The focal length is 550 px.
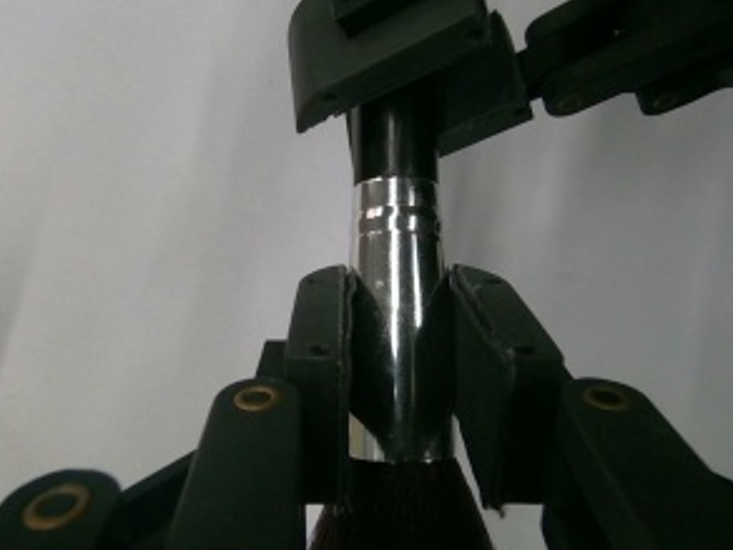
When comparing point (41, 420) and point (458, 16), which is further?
point (41, 420)

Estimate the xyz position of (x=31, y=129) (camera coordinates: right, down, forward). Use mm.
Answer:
(-139, -60, 220)

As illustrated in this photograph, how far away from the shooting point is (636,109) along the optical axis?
0.203 metres

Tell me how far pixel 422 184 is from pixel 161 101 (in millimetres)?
168

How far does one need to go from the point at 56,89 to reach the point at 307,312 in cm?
20.1

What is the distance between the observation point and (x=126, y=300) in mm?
206

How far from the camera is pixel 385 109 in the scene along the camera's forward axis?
3.53 inches

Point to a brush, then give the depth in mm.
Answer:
(395, 320), 86 mm

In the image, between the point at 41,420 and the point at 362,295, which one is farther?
the point at 41,420

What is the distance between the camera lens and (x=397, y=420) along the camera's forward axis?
8.3 cm

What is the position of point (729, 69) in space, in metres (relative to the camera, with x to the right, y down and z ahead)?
(0.072, -0.041, 0.111)

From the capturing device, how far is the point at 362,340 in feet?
0.290

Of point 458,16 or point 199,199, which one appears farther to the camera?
point 199,199

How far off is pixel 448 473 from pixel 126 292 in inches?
6.47

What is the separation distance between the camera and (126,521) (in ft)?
0.195

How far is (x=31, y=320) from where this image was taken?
0.681 ft

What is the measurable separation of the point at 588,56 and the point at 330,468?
93 millimetres

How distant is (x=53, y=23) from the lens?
0.227 meters
